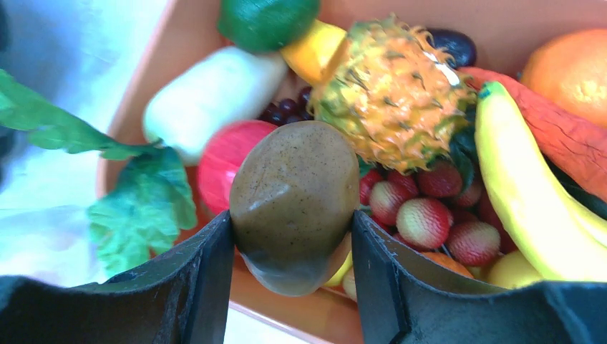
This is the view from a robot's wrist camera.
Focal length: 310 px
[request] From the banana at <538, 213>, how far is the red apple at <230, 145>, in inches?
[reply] approx 7.1 inches
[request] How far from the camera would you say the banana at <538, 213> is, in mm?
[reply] Maybe 163 millimeters.
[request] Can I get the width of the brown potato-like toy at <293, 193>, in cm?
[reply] Roughly 5.3 centimeters.
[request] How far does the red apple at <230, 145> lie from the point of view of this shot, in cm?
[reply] 20.0 centimeters.
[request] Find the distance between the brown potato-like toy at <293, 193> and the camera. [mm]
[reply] Maybe 118 millimeters.
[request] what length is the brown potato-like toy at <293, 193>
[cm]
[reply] 8.4 centimeters or so.
